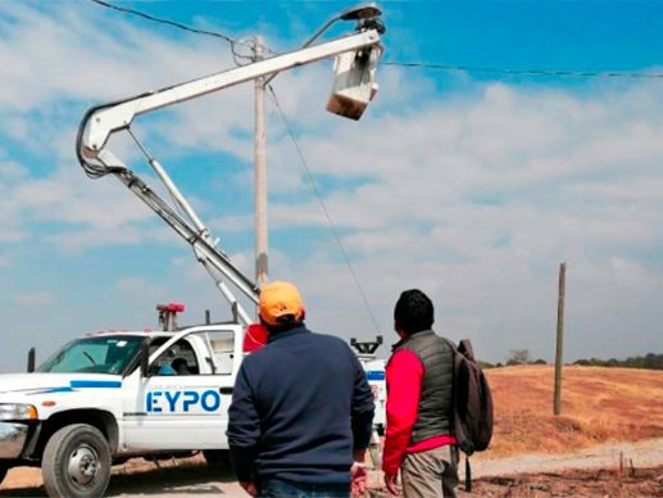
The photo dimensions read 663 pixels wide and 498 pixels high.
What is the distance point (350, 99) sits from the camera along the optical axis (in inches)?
491

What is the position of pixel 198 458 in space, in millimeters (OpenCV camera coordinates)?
(-2164, 3401, 14482)

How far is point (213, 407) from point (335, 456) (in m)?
7.02

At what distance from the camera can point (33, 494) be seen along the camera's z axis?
421 inches

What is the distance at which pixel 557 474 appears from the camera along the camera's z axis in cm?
1224

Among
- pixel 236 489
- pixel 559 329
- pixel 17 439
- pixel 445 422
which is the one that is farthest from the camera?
pixel 559 329

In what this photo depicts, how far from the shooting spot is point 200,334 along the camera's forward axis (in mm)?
11273

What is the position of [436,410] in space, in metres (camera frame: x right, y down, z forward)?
(0.61, 0.94, 5.23)

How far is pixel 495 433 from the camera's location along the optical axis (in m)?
17.4

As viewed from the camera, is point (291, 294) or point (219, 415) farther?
point (219, 415)

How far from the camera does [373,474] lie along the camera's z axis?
12.4 metres

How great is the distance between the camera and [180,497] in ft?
33.9

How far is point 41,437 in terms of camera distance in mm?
9795

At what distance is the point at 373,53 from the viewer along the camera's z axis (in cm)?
1309

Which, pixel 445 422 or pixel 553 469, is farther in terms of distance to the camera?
pixel 553 469

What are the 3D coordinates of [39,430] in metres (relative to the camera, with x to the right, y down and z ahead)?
(-3.14, 1.95, 9.54)

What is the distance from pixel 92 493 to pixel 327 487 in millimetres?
6459

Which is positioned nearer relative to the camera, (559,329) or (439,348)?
(439,348)

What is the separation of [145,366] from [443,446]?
6.00 meters

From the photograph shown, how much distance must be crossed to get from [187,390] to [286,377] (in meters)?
7.02

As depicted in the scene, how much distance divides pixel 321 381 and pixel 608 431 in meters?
15.9

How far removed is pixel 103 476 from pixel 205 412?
1457 mm

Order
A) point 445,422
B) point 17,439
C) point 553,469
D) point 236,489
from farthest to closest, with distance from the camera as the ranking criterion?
point 553,469 > point 236,489 > point 17,439 > point 445,422
